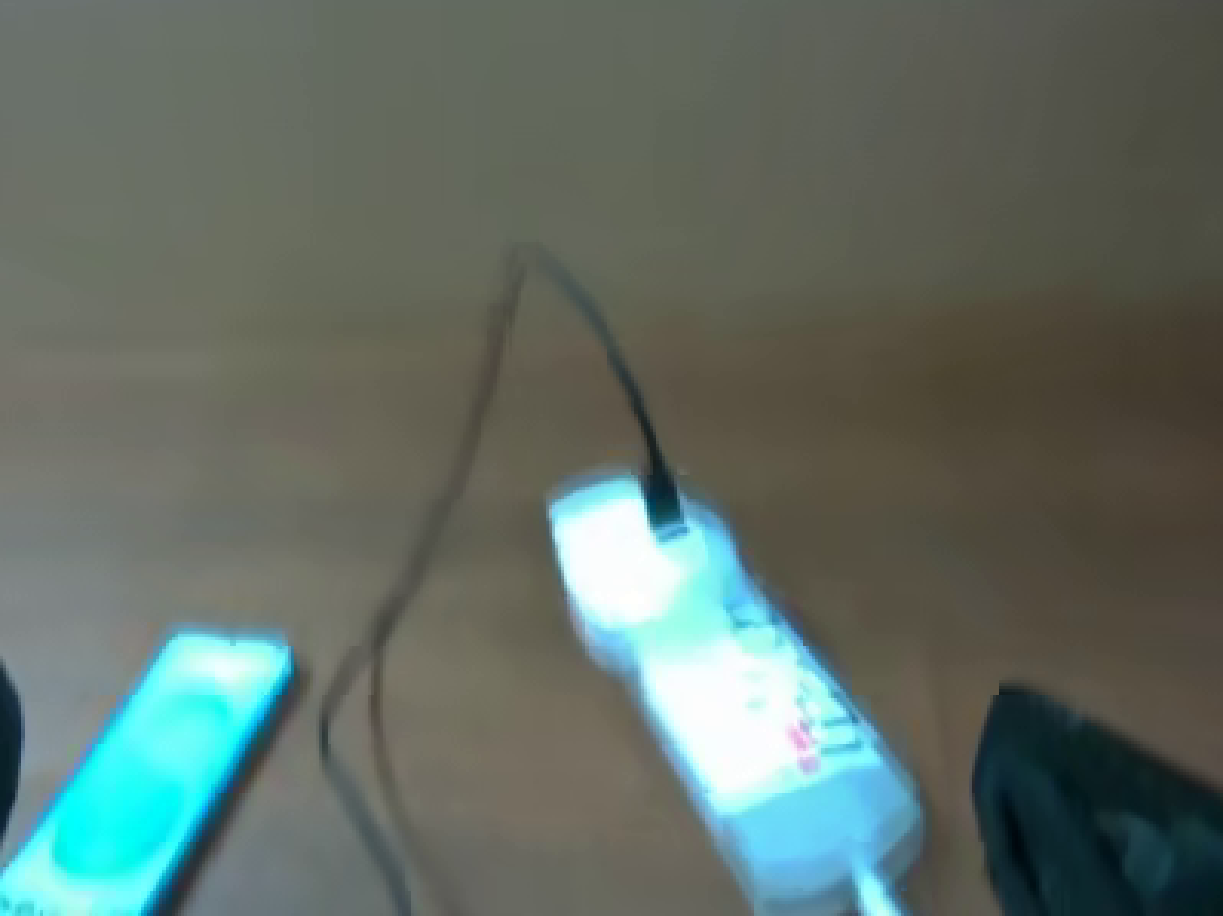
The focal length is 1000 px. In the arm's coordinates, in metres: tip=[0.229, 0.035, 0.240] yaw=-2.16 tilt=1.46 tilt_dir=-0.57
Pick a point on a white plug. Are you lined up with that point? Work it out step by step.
White plug: pixel (798, 782)
Going straight down, the gripper lands: below the image
Error right in the image: about 0.068 m
Error up in the image: about 0.152 m
Image right, in the arm's axes = (cos(yaw), sin(yaw)) = (cos(-2.16), sin(-2.16)) = (-0.556, -0.831)
Image up, in the arm's axes = (-sin(yaw), cos(yaw)) = (0.831, -0.556)
Move = error right * image right + error up * image up = 0.068 * (-0.556, -0.831) + 0.152 * (0.831, -0.556) = (0.089, -0.141) m
New position = tip + move = (0.229, 0.035) + (0.089, -0.141) = (0.318, -0.106) m
Length of the move = sqrt(0.089^2 + (-0.141)^2) = 0.167 m
Lined up (within 0.02 m)? 0.167 >= 0.02, so no
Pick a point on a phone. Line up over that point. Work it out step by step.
Phone: pixel (118, 840)
Going straight down, the gripper lands: below the image
Error right in the image: about -0.186 m
Error up in the image: about 0.165 m
Image right, in the arm's axes = (cos(yaw), sin(yaw)) = (cos(-2.16), sin(-2.16)) = (-0.556, -0.831)
Image up, in the arm's axes = (-sin(yaw), cos(yaw)) = (0.831, -0.556)
Move = error right * image right + error up * image up = -0.186 * (-0.556, -0.831) + 0.165 * (0.831, -0.556) = (0.241, 0.063) m
New position = tip + move = (0.229, 0.035) + (0.241, 0.063) = (0.470, 0.098) m
Length of the move = sqrt(0.241^2 + 0.063^2) = 0.249 m
Lined up before moving (within 0.02 m)? 0.249 >= 0.02, so no
